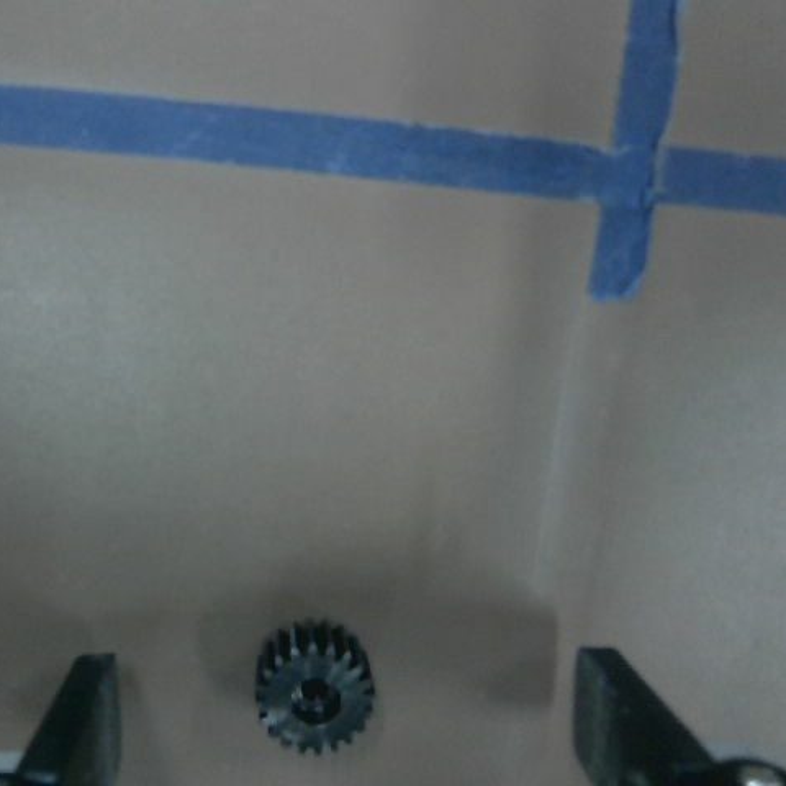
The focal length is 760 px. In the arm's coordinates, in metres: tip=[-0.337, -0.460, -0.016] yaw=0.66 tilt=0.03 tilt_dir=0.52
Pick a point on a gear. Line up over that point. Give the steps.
Gear: pixel (316, 691)
Going straight down, the gripper lands at: (341, 668)
Gap right in the image ≈ -0.007 m
Gap up in the image ≈ 0.006 m, ignoring height (the point only appears below the landing spot because of the viewpoint)
Image right, in the arm's axes = (cos(yaw), sin(yaw)) = (cos(0.66), sin(0.66)) = (0.790, 0.613)
Image up, in the arm's axes = (-sin(yaw), cos(yaw)) = (-0.613, 0.790)
Move = gap right × image right + gap up × image up = -0.007 × (0.790, 0.613) + 0.006 × (-0.613, 0.790) = (-0.009, 0.000) m
New position = tip + move = (-0.337, -0.460) + (-0.009, 0.000) = (-0.346, -0.460) m
Length of the move = √((-0.009)² + 0.000²) = 0.009 m
Already lined up (within 0.02 m)? 0.009 < 0.02, so yes
